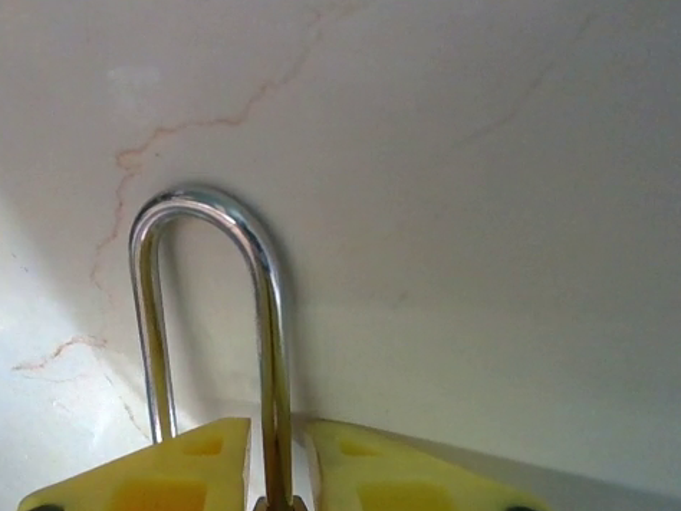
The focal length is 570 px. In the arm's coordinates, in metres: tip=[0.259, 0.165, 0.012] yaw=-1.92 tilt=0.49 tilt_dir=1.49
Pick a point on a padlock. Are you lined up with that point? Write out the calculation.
Padlock: pixel (275, 386)
Spot straight below the gripper: (284, 444)
Error right in the image ≈ 0.000 m
Error up in the image ≈ 0.016 m
Image right, in the arm's axes = (cos(yaw), sin(yaw)) = (cos(-1.92), sin(-1.92)) = (-0.342, -0.940)
Image up, in the arm's axes = (-sin(yaw), cos(yaw)) = (0.940, -0.342)
Move = error right × image right + error up × image up = 0.000 × (-0.342, -0.940) + 0.016 × (0.940, -0.342) = (0.015, -0.005) m
New position = tip + move = (0.259, 0.165) + (0.015, -0.005) = (0.274, 0.160) m
Distance to move = √(0.015² + (-0.005)²) = 0.016 m
Lined up (within 0.02 m)? 0.016 < 0.02, so yes
